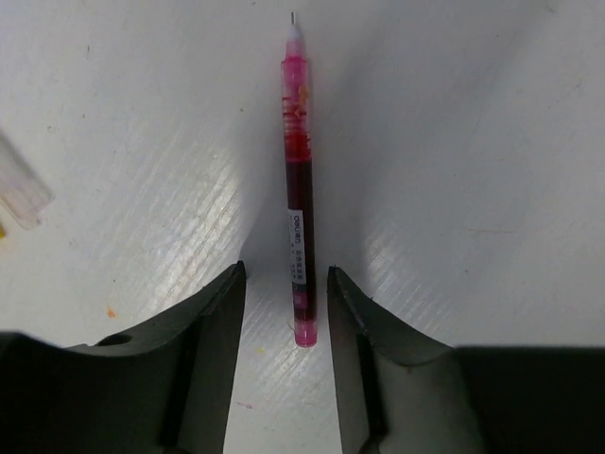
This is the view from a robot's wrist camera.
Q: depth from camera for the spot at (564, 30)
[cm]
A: Maybe 12 centimetres.
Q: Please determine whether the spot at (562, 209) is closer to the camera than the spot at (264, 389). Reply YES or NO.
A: YES
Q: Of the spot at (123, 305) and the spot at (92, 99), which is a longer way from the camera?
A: The spot at (123, 305) is further away.
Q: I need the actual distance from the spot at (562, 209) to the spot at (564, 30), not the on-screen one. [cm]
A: Around 6 centimetres, point to point.
